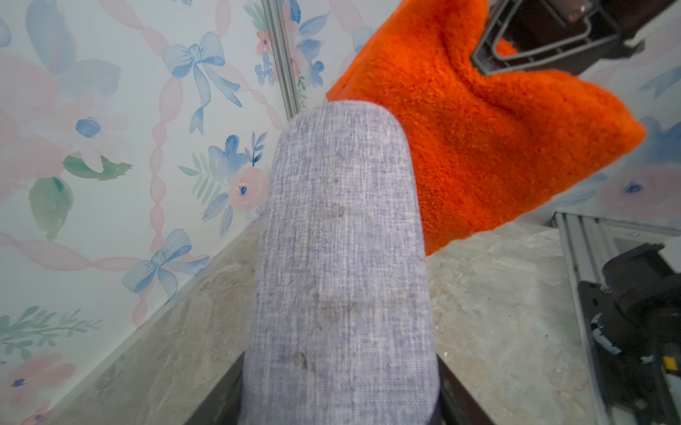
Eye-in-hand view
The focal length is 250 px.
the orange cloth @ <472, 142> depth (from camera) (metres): 0.131
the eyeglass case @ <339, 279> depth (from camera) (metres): 0.077
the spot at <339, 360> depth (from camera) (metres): 0.071
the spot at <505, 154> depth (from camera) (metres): 0.128
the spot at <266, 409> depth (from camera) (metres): 0.069
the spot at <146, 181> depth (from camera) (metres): 0.493
